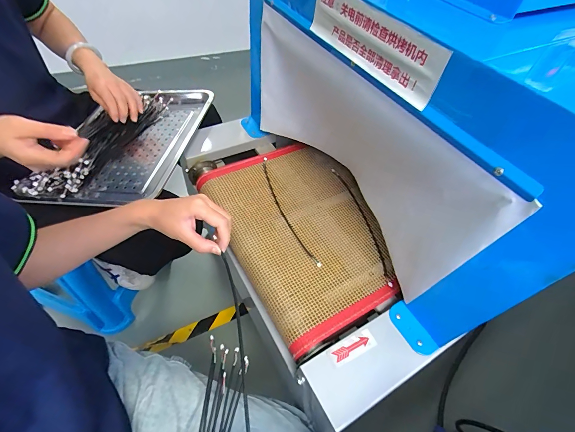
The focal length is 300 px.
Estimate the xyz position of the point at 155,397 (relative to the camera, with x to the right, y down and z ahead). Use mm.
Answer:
(-185, 254, 422)

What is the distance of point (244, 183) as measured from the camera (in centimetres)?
61.7

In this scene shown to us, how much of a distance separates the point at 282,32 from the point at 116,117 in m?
0.395

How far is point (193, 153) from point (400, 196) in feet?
1.440

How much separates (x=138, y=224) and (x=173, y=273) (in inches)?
31.62

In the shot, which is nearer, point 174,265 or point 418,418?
point 418,418

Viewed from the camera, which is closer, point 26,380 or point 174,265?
point 26,380

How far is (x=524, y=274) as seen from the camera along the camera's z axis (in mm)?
285

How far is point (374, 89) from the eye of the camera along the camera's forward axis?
362mm

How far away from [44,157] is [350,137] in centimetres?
43.9

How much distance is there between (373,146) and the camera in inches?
16.93

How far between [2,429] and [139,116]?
62.5cm

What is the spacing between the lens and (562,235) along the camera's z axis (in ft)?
0.835

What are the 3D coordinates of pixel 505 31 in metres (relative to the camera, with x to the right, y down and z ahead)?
(0.250, -0.212, 0.347)

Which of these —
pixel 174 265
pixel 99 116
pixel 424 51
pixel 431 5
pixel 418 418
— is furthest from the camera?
pixel 174 265

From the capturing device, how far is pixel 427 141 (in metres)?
0.326

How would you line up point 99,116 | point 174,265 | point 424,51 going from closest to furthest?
point 424,51
point 99,116
point 174,265

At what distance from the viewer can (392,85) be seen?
1.104ft

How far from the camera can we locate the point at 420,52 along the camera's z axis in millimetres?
296

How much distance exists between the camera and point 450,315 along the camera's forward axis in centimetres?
39.4

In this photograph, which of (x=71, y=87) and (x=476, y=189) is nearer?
(x=476, y=189)

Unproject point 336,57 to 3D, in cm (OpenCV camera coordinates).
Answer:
(6.5, -21.0, 40.2)

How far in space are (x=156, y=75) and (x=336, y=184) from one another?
1945mm
